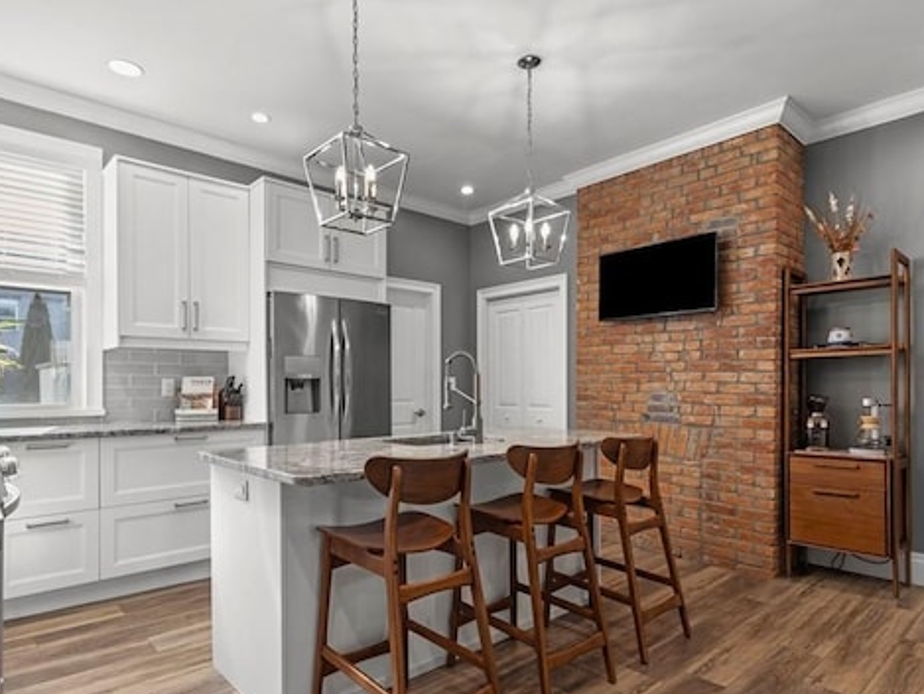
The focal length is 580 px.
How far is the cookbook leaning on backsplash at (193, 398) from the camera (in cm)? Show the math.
Opposite edges: (196, 375), (196, 421)
Real span ≈ 29.7 cm
Span in pixels = 421 - 375 = 46 px
Depth = focal length × real span / span in pixels = 580 × 29.7 / 46 = 374.5 cm
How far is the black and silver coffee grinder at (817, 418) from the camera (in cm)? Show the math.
Opposite edges: (817, 394), (817, 449)
Real span ≈ 33.2 cm
Span in pixels = 449 - 394 = 55 px
Depth = focal length × real span / span in pixels = 580 × 33.2 / 55 = 350.1 cm
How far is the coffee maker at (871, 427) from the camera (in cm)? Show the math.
Opposite edges: (871, 397), (872, 451)
Real span ≈ 31.4 cm
Span in pixels = √((872 - 871)² + (451 - 397)²) = 54 px
Depth = focal length × real span / span in pixels = 580 × 31.4 / 54 = 337.3 cm
